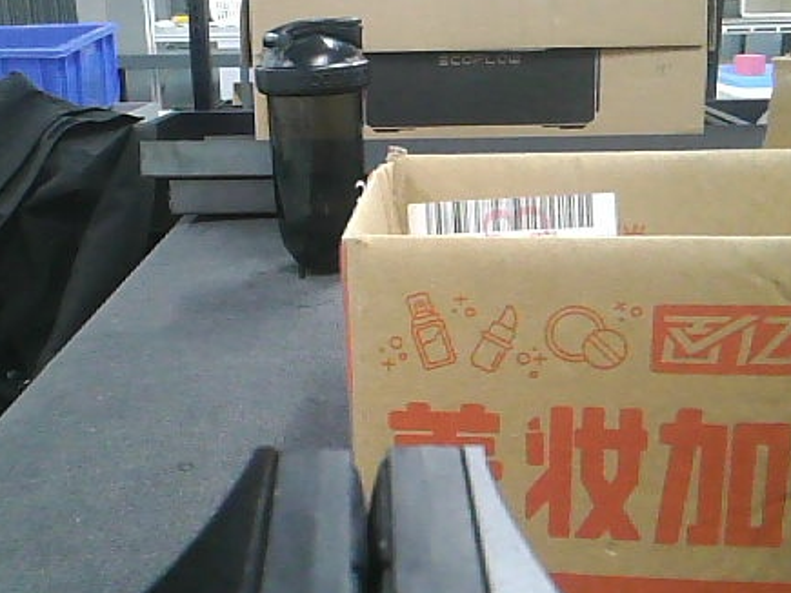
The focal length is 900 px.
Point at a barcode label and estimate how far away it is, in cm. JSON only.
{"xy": [551, 213], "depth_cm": 42.2}
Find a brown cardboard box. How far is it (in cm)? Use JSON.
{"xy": [706, 395], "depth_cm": 28.4}
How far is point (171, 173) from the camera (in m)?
0.924
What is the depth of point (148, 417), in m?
0.509
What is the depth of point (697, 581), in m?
0.306
